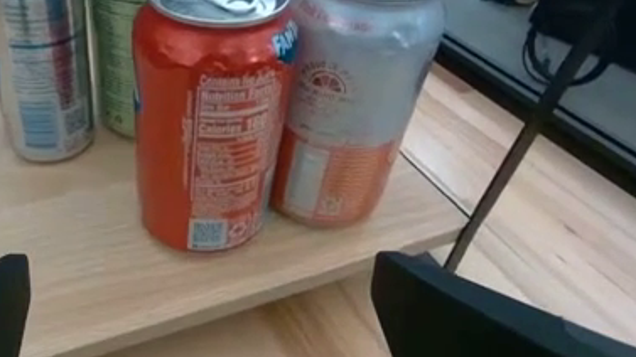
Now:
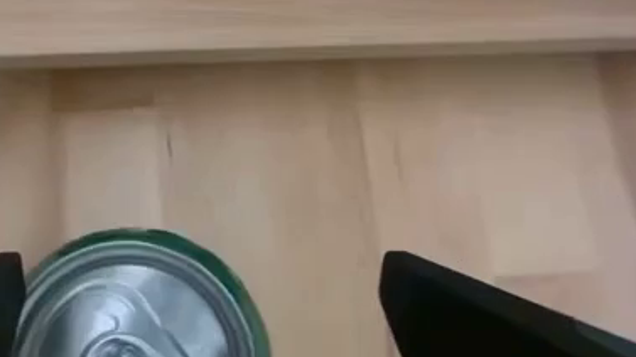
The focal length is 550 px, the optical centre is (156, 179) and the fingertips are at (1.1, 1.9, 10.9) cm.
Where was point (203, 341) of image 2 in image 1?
out of view
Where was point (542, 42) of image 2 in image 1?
[181, 320]
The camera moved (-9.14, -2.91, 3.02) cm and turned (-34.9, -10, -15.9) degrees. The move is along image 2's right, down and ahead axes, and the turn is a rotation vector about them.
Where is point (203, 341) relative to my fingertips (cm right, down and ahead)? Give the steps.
Same point in image 1: out of view, so can't triangulate
Depth ≈ 10.9 cm
Right of the camera = (x - centre x) · depth / focal length = (203 - 156) · 10.9 / 550 = 0.9 cm
Down from the camera = (y - centre y) · depth / focal length = (341 - 179) · 10.9 / 550 = 3.2 cm
From the fingertips = (right, down, depth) - fingertips = (0.9, 3.2, 10.9) - (1.1, 1.9, 10.9) = (-0.2, 1.3, 0.0) cm
Would the fingertips close on that exact spot? maybe
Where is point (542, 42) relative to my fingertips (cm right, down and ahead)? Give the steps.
Same point in image 1: (181, 320)
Lens distortion: small
Without the rotation = (181, 320) rotated by (34.9, 10, 15.9) degrees = (290, -7)
Parallax in x = 290 - 542 = -252 px
Pixels from centre = 290 - 156 = 134 px
Depth = (focal length · move right - pixels from centre · move ahead) / parallax = (550 · (-9.14) - 134 · 3.02) / (-252) = (-5027 - 404.68) / (-252) = -5431.68 / (-252) = 21.6 cm
Right of the camera ≈ 15.4 cm
Down from the camera ≈ -5.4 cm
From the fingertips = (right, down, depth) - fingertips = (15.4, -5.4, 21.6) - (1.1, 1.9, 10.9) = (14.3, -7.3, 10.7) cm
Would the fingertips close on that exact spot? no
